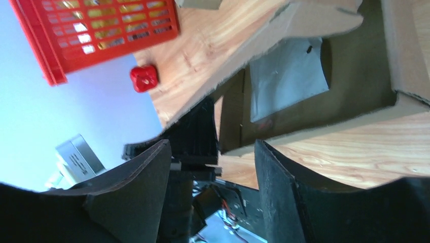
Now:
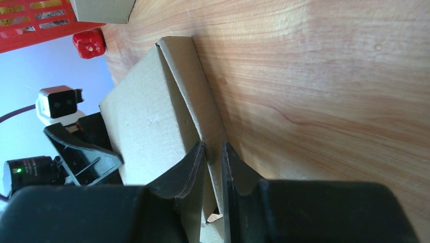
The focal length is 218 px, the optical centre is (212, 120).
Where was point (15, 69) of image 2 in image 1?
[70, 120]
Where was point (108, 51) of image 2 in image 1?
[161, 82]
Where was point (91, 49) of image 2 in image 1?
[146, 82]
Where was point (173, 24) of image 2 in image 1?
out of view
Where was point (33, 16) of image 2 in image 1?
[123, 29]
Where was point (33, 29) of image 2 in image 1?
[123, 42]
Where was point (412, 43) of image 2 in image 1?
out of view
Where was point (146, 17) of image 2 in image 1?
out of view
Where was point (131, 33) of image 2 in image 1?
[219, 20]
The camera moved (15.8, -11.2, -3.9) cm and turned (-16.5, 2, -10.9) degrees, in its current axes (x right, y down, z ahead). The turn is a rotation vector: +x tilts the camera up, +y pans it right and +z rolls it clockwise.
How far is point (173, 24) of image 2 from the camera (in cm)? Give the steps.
In image 1: out of view, so can't triangulate
Depth ≈ 18.6 cm
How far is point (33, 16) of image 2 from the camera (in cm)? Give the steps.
In image 1: (123, 29)
Lens distortion: small
Without the rotation = (123, 29) rotated by (16.5, -2, 10.9) degrees = (124, -81)
Shift in y = -81 - 16 = -97 px
Pixels from centre = -81 - 120 = -201 px
Depth = (focal length × move down - pixels from centre × move ahead) / shift = (218 × (-11.2) - (-201) × (-3.9)) / (-97) = (-2441.6 - 783.9) / (-97) = -3225.5 / (-97) = 33.3 cm
